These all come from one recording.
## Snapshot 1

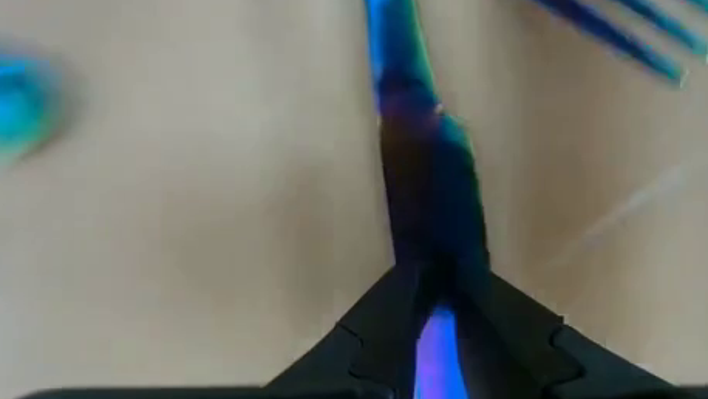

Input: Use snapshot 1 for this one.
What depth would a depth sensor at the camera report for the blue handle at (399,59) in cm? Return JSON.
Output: {"answer_cm": 8.5}
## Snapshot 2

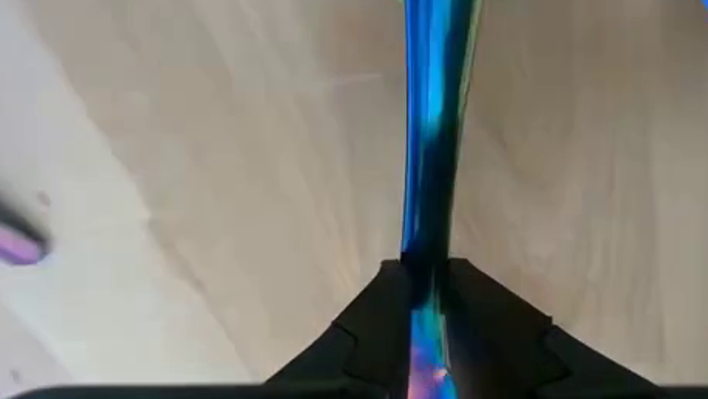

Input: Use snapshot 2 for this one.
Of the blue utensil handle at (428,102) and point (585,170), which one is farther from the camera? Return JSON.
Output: {"answer": "point (585,170)"}
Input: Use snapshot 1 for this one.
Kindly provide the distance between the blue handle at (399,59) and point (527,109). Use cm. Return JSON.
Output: {"answer_cm": 2.4}
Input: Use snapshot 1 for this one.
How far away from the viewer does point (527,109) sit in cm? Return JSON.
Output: {"answer_cm": 8.6}
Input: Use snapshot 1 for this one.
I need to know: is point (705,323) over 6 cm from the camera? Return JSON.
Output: {"answer": true}
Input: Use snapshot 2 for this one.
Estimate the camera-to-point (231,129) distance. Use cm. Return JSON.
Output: {"answer_cm": 14.1}
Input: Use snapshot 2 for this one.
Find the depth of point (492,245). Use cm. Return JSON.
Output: {"answer_cm": 14.1}
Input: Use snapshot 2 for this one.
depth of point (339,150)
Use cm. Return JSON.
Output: {"answer_cm": 13.7}
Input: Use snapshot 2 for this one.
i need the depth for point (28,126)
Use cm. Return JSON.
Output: {"answer_cm": 15.8}
